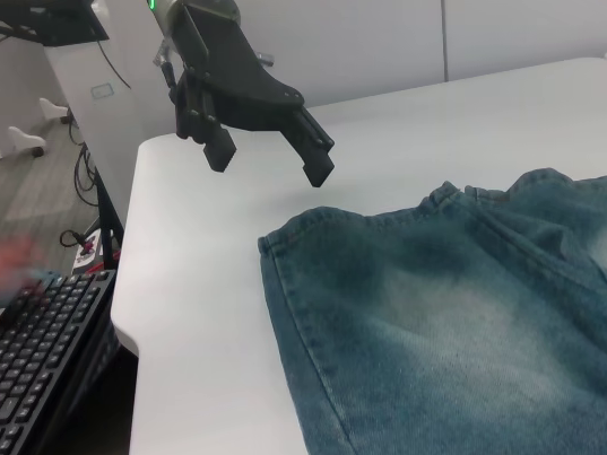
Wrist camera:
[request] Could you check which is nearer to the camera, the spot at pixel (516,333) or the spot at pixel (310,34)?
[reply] Depth-wise, of the spot at pixel (516,333) and the spot at pixel (310,34), the nearer is the spot at pixel (516,333).
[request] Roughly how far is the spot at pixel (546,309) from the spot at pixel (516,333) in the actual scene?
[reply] The actual distance between the spot at pixel (546,309) and the spot at pixel (516,333) is close to 2.9 cm.
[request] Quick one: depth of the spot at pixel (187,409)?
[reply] From the viewpoint of this photo, the spot at pixel (187,409) is 40.0 cm away.
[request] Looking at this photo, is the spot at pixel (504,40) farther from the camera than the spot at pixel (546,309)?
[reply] yes
